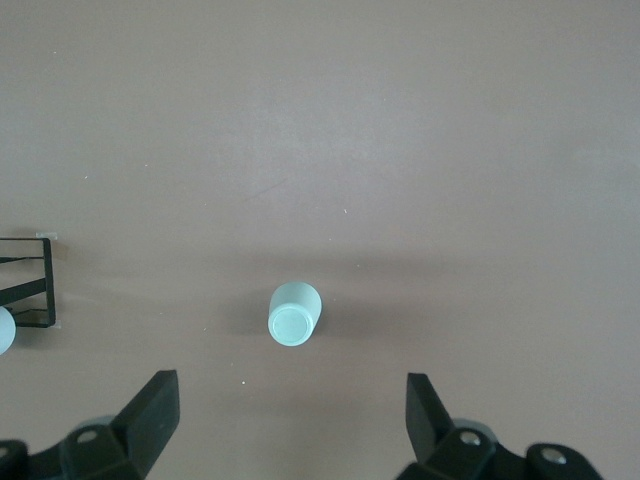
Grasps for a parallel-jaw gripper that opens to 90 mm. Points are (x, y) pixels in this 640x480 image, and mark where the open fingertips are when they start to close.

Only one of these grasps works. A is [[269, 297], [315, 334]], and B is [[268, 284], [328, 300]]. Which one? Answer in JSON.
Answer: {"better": "A", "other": "slips"}

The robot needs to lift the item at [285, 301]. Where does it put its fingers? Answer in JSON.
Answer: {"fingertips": [[263, 308], [322, 322]]}

